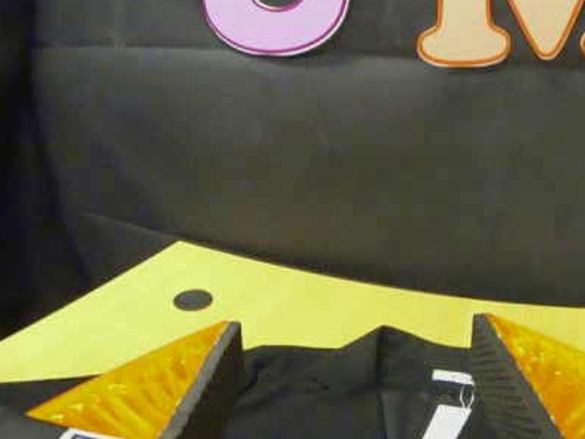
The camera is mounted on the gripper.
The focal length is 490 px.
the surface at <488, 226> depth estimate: 620 mm
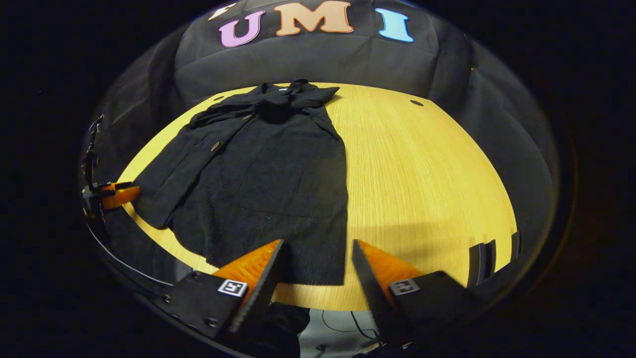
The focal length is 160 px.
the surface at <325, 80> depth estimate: 598 mm
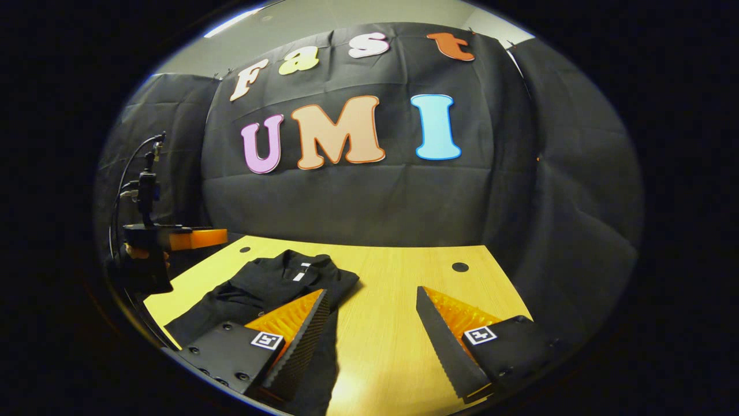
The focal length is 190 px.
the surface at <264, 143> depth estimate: 715 mm
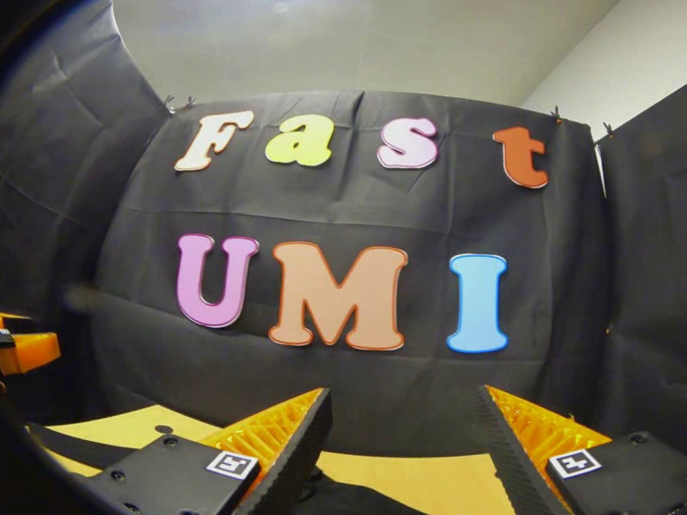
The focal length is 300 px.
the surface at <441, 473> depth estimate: 536 mm
